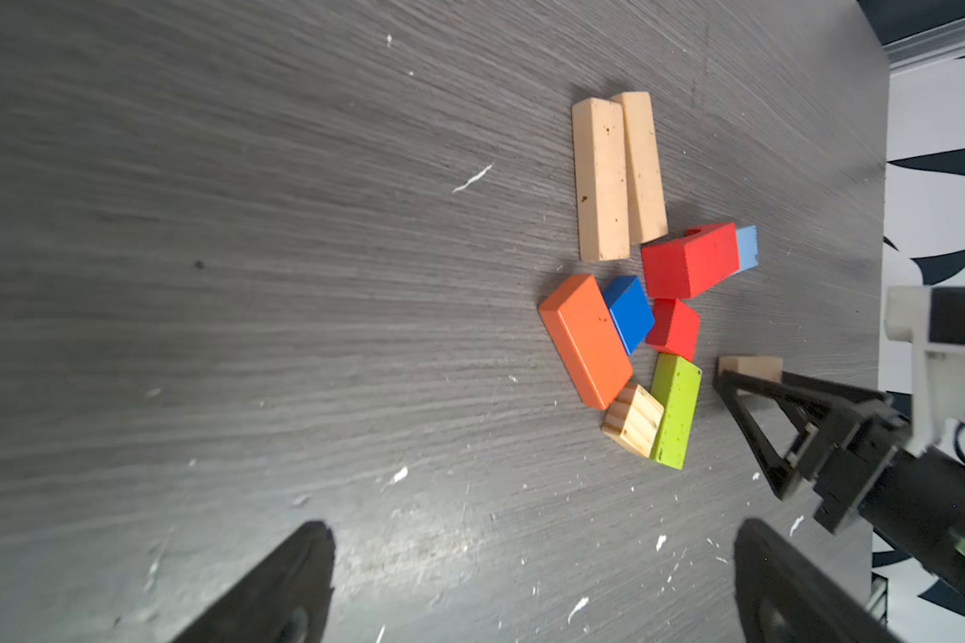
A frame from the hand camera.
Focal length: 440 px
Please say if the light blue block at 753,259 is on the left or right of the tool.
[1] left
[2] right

2

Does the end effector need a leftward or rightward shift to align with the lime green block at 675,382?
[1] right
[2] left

1

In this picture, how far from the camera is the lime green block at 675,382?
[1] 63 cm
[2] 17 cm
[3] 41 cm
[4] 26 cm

4

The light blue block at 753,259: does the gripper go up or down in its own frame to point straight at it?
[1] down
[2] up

1

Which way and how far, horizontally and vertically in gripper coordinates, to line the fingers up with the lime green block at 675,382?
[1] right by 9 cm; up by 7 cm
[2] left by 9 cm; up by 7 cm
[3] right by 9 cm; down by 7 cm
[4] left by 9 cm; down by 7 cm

3

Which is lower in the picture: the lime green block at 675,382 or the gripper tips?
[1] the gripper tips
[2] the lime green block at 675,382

1

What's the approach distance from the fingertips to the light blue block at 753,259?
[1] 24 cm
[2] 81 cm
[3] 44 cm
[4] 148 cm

1

